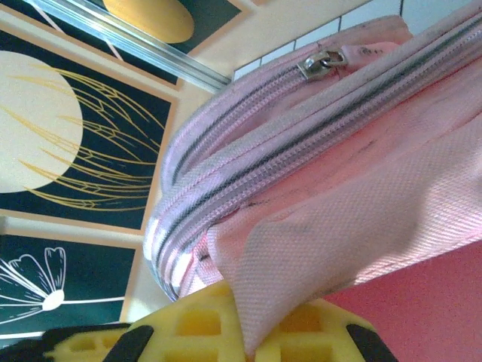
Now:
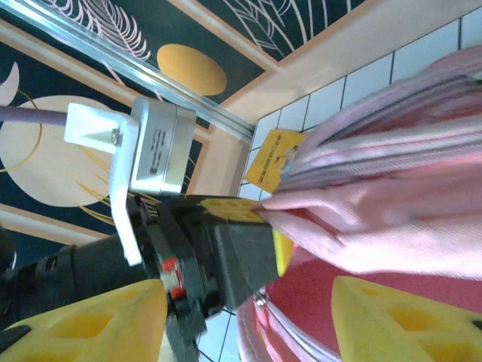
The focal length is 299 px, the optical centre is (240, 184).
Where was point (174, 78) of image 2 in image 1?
[128, 22]
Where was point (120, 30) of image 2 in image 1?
out of view
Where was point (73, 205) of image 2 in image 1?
[20, 189]
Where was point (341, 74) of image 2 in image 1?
[335, 14]
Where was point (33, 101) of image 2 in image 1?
out of view
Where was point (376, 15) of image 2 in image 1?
out of view
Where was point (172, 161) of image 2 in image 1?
moved
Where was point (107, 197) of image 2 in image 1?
[62, 175]
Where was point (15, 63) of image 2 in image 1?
out of view
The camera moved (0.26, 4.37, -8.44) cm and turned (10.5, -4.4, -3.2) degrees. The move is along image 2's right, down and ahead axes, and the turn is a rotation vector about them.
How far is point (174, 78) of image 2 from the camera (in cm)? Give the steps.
Match in image 1: (128, 22)
Lens distortion: small
Corrected for the turn = (128, 22) rotated by (-10.5, 4.4, 3.2) degrees = (168, 85)
Parallax in y = 85 - 78 = 7 px, too small to triangulate
Depth by eye: about 75.7 cm
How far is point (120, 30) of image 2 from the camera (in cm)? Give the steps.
Match in image 1: out of view, so can't triangulate
Depth by eye: about 64.2 cm
